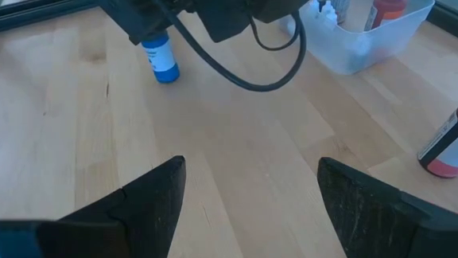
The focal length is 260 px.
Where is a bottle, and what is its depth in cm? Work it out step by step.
Location: (388, 5)
Endpoints: (373, 3), (402, 13)
Size in pixels = sqrt((402 - 373)**2 + (13 - 3)**2) = 31 px
Actual size ~ 3.5 cm
Depth = focal length * actual size / size in pixels = 260 * 3.5 / 31 = 29.4 cm
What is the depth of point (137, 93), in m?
0.354
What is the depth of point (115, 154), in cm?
29.2
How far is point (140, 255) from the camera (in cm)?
6.3
